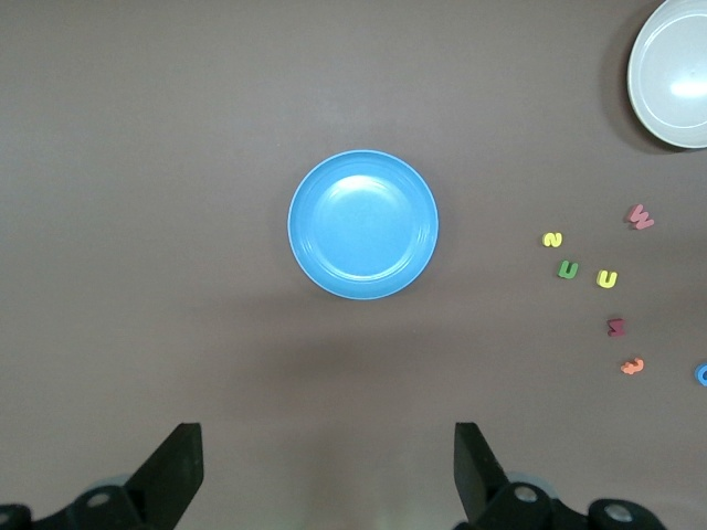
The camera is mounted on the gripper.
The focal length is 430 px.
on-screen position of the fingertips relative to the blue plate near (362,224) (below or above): below
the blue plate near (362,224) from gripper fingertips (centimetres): 44
